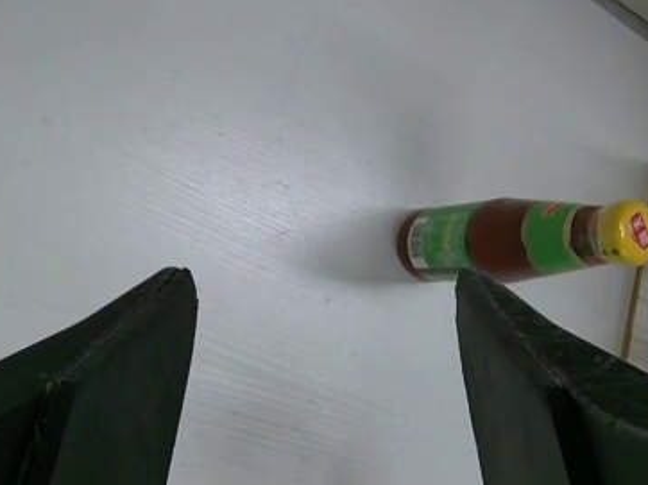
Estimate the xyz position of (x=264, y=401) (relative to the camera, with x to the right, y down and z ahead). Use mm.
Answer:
(-37, 100, 449)

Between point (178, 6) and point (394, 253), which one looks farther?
point (394, 253)

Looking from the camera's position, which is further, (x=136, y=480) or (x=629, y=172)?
(x=629, y=172)

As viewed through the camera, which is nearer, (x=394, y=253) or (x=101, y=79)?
(x=101, y=79)

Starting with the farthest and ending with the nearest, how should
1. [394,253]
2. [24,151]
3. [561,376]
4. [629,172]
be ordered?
[629,172] → [394,253] → [24,151] → [561,376]

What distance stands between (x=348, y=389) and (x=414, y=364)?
0.055 meters

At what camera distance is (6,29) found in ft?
1.280

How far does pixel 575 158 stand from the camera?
22.65 inches

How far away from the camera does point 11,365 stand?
0.310 feet

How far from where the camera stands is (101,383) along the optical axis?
0.314 ft

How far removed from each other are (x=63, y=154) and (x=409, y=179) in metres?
0.233

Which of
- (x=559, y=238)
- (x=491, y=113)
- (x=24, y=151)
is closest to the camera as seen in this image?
(x=559, y=238)

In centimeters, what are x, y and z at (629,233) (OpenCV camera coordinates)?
(14.9, -0.4, 33.4)

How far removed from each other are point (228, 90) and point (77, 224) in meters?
0.124

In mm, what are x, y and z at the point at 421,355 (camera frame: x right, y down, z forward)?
(70, 80, 502)

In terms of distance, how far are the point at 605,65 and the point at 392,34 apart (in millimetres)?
219

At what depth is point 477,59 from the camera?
0.534m

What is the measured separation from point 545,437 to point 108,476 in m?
0.059

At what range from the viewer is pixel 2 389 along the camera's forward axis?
0.085m

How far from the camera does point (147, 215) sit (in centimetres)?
42.1

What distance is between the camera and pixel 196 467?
43.0 centimetres

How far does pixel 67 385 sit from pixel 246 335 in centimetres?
36.2

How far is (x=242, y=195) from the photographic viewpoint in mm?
448
